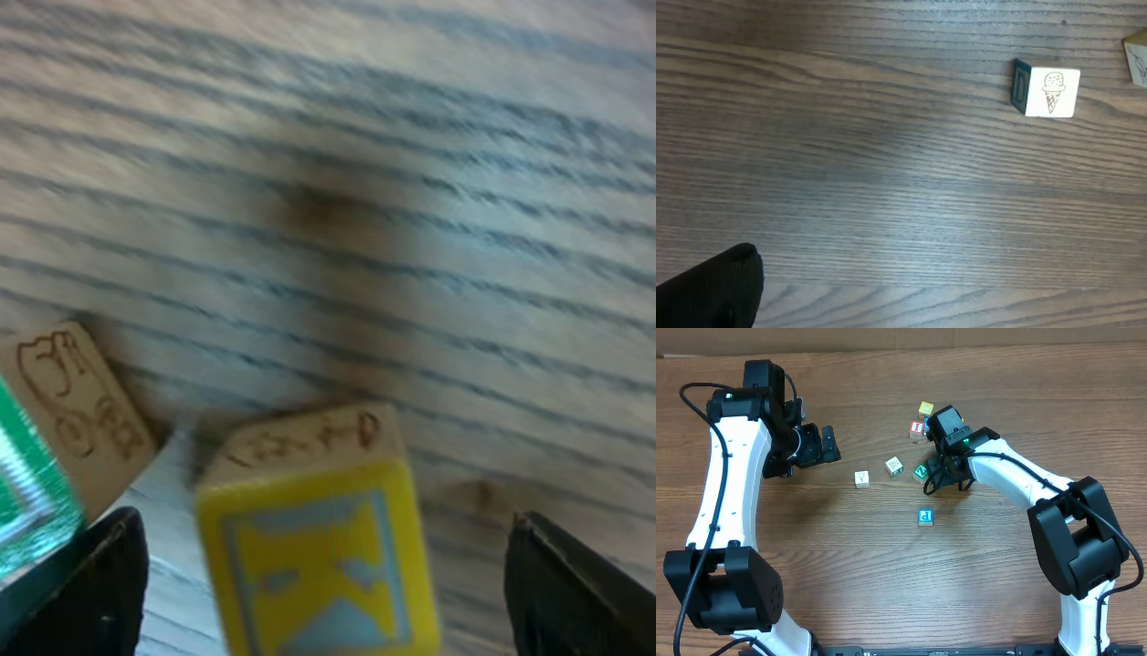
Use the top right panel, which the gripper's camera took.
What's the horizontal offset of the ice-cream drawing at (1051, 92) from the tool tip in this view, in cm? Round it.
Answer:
Right by 5 cm
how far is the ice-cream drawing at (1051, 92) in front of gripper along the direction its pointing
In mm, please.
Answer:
140 mm
